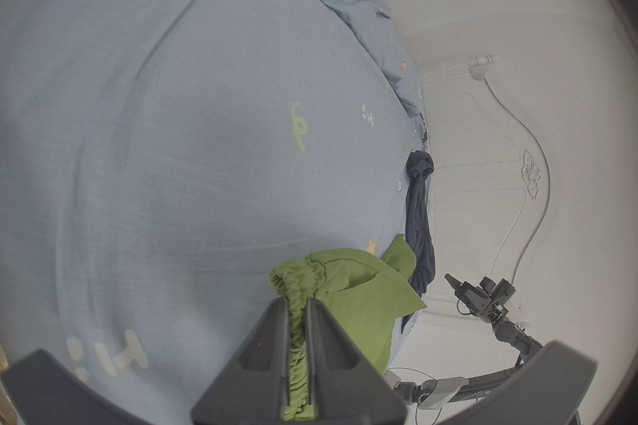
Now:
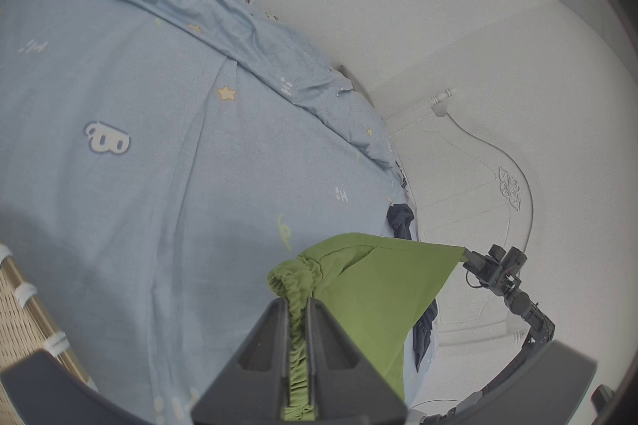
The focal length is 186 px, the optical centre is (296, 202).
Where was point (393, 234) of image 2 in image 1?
[408, 183]
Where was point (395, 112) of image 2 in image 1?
[428, 64]
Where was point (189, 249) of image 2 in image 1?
[152, 106]
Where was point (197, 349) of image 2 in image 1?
[138, 268]
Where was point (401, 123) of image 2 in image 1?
[433, 76]
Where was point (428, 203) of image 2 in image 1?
[445, 165]
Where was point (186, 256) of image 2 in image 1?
[144, 115]
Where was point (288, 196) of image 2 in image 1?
[308, 86]
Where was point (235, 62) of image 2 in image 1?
out of view
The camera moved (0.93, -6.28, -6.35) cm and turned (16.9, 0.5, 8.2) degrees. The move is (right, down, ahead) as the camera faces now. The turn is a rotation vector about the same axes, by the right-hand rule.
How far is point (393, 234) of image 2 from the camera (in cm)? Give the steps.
Same point in image 1: (408, 183)
Lens distortion: too large to triangulate
Depth ≈ 59.3 cm
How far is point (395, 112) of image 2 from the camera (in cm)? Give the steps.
Same point in image 1: (428, 64)
Lens distortion: too large to triangulate
Depth ≈ 122.8 cm
